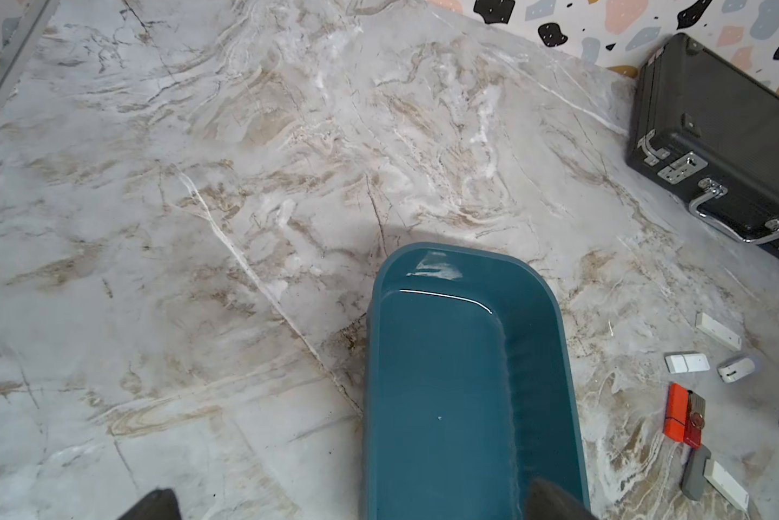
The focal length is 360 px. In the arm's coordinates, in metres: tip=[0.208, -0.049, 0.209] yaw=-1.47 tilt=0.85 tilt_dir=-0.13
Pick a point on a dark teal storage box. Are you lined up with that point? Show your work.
Dark teal storage box: pixel (469, 405)
Going straight down, the gripper lands at: (288, 459)
Error right in the image ≈ 0.157 m
Error up in the image ≈ 0.038 m
Image right, in the arm's axes = (cos(yaw), sin(yaw)) = (cos(-1.47), sin(-1.47)) = (0.101, -0.995)
Image up, in the arm's axes = (-sin(yaw), cos(yaw)) = (0.995, 0.101)
Move = error right · image right + error up · image up = 0.157 · (0.101, -0.995) + 0.038 · (0.995, 0.101) = (0.054, -0.152) m
Target = tip + move = (0.208, -0.049) + (0.054, -0.152) = (0.262, -0.201) m
Distance to move = √(0.054² + (-0.152)²) = 0.161 m
Lined up (within 0.02 m)? 0.161 ≥ 0.02, so no
